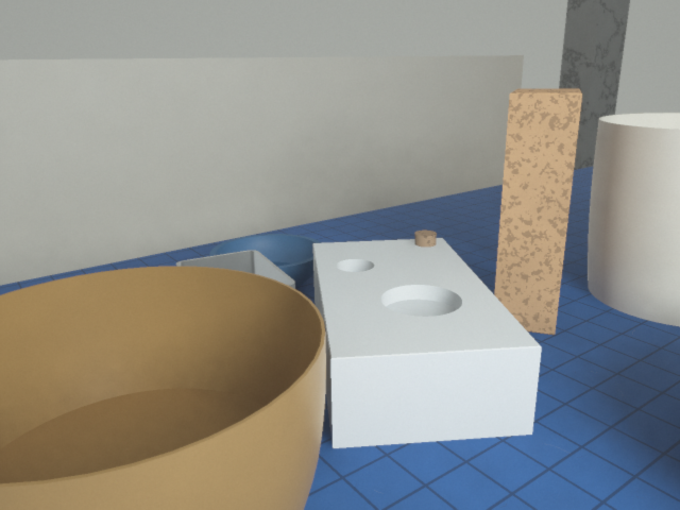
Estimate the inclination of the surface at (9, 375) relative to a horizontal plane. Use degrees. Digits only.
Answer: 83
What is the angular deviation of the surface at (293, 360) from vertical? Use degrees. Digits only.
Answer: 6
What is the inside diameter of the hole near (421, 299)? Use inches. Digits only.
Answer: 1.7
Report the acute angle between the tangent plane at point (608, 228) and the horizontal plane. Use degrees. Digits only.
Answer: 87
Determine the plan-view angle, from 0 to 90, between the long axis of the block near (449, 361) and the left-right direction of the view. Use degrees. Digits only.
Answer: 85
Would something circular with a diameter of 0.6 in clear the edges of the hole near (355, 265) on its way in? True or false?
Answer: True.
